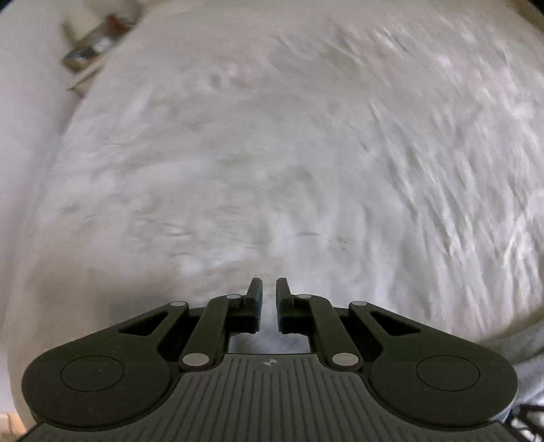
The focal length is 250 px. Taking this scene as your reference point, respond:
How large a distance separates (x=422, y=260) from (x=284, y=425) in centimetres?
21.2

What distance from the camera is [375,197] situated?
233 millimetres

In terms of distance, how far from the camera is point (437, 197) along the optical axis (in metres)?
0.22

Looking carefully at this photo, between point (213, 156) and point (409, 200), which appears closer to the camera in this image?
point (409, 200)

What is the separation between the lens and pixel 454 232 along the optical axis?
0.664 feet

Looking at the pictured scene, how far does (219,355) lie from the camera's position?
0.206 ft

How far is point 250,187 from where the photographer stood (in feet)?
0.86

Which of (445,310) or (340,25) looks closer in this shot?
(445,310)

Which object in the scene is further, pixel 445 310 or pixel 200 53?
pixel 200 53

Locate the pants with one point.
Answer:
(520, 343)

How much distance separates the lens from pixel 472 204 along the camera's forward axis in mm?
206

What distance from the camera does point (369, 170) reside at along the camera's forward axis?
244 millimetres

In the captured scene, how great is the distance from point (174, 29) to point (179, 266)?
30.26 inches

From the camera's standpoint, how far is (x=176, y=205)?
0.912ft

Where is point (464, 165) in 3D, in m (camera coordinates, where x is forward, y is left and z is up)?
(0.221, -0.224, 0.075)

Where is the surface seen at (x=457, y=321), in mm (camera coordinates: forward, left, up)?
(169, -168, -82)

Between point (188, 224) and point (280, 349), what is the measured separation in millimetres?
160

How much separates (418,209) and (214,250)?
0.21 metres
